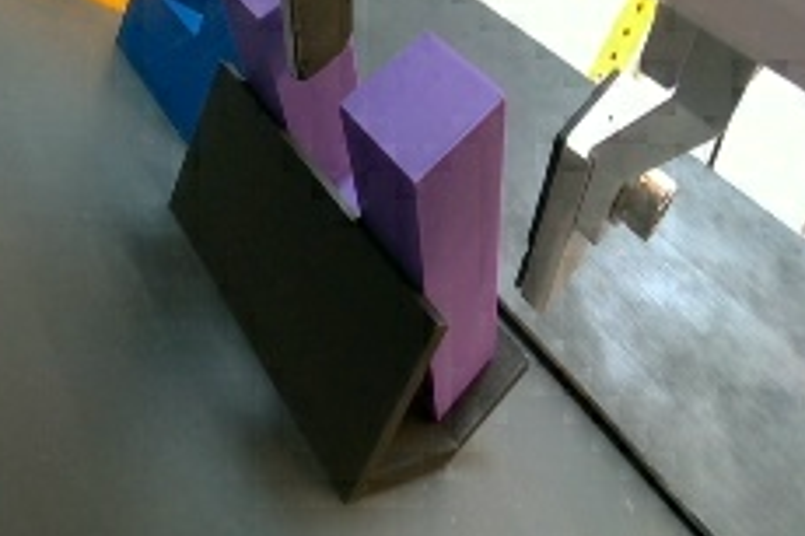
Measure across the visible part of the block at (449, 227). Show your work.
Physical span ≈ 3.7 cm
Endpoints: (372, 227), (498, 227)
Apparent span = 498 − 372 = 126 px
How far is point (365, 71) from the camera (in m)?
0.513
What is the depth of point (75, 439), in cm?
11.8
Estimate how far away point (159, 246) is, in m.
0.192
